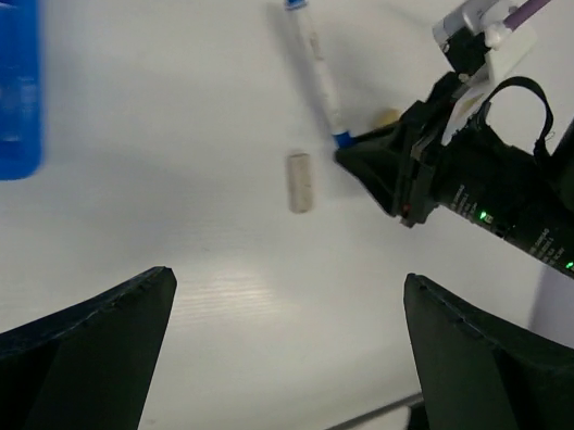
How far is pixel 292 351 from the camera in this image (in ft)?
1.467

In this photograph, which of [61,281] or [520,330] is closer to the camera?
[520,330]

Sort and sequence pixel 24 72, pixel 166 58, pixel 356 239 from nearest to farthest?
pixel 24 72 → pixel 166 58 → pixel 356 239

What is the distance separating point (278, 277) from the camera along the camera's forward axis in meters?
0.416

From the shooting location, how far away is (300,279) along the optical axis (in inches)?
16.99

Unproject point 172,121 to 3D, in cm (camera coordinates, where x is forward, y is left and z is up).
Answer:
(32.7, 8.6, 7.0)

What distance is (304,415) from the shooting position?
48.0 cm

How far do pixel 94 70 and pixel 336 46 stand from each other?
8.36 inches

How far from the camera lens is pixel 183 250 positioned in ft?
1.159

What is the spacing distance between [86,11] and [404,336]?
1.622 ft

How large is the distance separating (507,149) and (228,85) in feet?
0.695

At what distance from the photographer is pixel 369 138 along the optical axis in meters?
0.364

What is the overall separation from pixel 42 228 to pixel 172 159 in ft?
0.332

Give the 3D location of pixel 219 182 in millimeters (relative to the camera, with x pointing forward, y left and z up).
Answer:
(358, 56, 26)

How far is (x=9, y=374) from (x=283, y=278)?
35.3 centimetres

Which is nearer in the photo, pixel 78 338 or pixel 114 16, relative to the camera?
pixel 78 338

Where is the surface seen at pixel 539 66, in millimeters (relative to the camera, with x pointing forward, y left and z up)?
(606, -365, 214)

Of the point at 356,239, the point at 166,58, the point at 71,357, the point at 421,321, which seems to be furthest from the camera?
the point at 356,239

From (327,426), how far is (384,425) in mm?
107

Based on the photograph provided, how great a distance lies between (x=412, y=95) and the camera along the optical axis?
468 millimetres

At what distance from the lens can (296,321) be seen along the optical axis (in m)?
0.441

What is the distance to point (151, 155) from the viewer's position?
323mm

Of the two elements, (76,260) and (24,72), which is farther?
(76,260)
